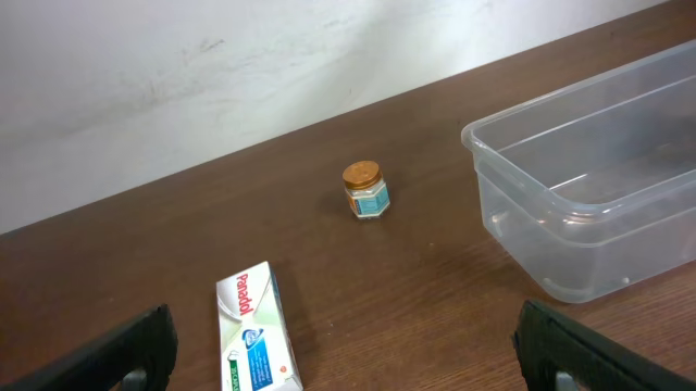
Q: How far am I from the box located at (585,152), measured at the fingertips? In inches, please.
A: 13.0 in.
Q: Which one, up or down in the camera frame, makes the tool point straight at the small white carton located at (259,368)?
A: Nudge it down.
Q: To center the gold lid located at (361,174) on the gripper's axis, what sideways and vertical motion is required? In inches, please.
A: Move the gripper 0.5 in right and 2.7 in down.
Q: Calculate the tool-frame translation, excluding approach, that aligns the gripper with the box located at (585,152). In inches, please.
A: In the gripper's frame, pointing the fingers straight at the box located at (585,152) calls for a shift of 8.7 in right and 1.4 in down.
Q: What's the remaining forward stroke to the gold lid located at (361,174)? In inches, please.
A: Approximately 10.6 in.
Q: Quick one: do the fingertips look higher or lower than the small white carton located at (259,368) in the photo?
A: In the photo, the fingertips appear higher than the small white carton located at (259,368).
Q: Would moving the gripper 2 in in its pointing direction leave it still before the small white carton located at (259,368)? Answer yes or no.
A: yes
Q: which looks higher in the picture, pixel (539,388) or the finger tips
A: In the picture, the finger tips appear higher than pixel (539,388).
